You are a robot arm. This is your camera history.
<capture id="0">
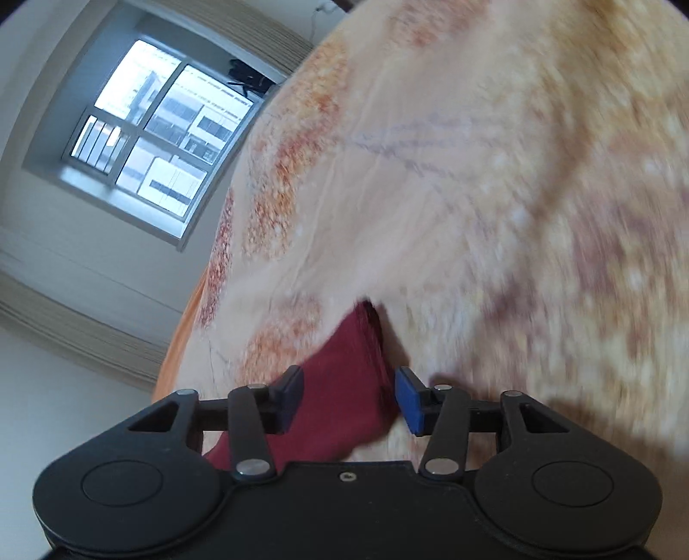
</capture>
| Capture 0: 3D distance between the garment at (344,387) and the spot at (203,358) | 0.39 m |
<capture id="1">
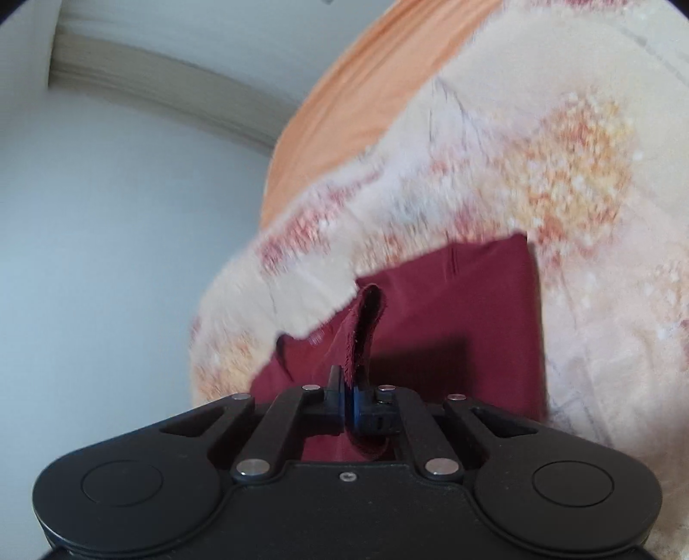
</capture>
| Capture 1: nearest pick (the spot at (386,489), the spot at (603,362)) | the spot at (386,489) |
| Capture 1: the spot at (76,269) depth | 1.30 m |
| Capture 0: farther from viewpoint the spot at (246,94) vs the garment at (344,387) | the spot at (246,94) |
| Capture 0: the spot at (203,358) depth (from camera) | 0.50 m |
